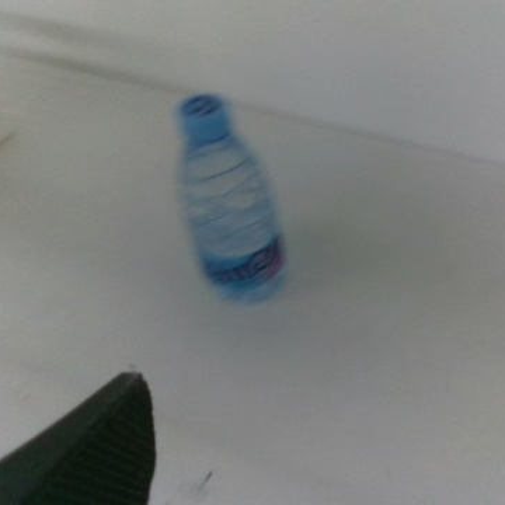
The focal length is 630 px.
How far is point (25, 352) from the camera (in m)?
0.478
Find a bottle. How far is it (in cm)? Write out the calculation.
Pixel: (225, 190)
Edges: (182, 207), (270, 188)
Size in pixels = √((270 - 182)² + (207 - 188)²) = 90 px
Real size ≈ 6.3 cm
Distance from the camera = focal length · real size / size in pixels = 630 · 6.3 / 90 = 44.1 cm
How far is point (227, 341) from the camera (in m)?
0.480
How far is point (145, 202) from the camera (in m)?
0.582
